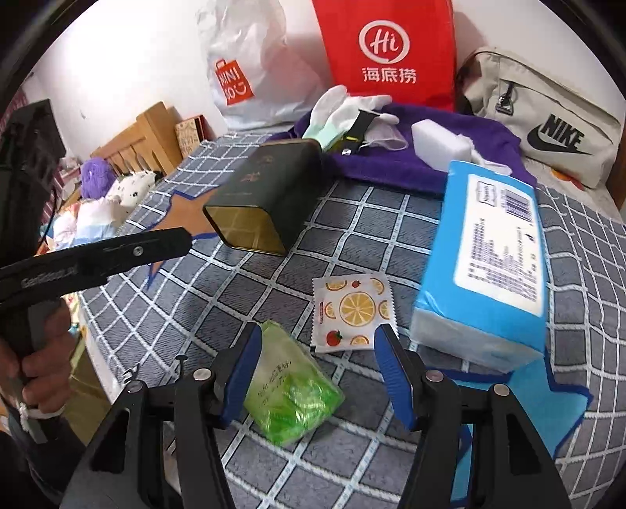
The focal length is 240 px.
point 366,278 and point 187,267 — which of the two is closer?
point 366,278

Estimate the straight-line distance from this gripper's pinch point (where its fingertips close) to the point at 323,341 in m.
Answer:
0.041

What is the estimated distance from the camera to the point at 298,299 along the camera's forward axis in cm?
19.5

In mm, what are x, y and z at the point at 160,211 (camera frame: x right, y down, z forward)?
(-259, -91, 328)

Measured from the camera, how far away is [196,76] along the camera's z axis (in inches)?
20.55

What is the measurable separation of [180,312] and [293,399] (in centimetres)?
14.7

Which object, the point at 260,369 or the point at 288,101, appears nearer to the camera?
the point at 260,369

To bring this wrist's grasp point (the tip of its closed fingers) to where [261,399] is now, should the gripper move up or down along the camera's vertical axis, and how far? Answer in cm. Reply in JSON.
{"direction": "down", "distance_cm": 4.8}

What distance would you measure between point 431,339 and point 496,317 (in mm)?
47

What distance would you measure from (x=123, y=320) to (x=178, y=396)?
0.800 ft

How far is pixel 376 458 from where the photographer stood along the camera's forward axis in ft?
0.375

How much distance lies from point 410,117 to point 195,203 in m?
0.371

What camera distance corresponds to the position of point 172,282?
0.232 metres

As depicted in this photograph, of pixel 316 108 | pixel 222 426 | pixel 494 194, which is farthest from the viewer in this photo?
pixel 316 108

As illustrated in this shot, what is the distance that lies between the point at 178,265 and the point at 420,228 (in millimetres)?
263

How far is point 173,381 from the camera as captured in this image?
165mm

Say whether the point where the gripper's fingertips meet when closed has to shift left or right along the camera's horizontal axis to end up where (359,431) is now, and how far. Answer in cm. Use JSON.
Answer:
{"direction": "right", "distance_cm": 2.6}

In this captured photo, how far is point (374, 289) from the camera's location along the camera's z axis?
182mm

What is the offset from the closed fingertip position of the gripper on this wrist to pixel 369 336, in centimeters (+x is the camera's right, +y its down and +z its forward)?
(3.4, 1.2, 3.1)

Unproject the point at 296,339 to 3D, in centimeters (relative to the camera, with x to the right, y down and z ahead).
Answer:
(-1.6, 5.4, 17.4)

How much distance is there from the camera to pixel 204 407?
0.061 metres

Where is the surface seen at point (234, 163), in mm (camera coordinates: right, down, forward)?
(-141, -175, 365)

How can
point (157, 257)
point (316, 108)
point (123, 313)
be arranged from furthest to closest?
point (316, 108)
point (123, 313)
point (157, 257)

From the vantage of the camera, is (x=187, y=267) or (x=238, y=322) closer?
(x=238, y=322)

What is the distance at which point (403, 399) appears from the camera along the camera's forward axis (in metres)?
0.071

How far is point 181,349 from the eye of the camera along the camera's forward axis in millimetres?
183

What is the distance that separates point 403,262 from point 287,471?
0.607 feet
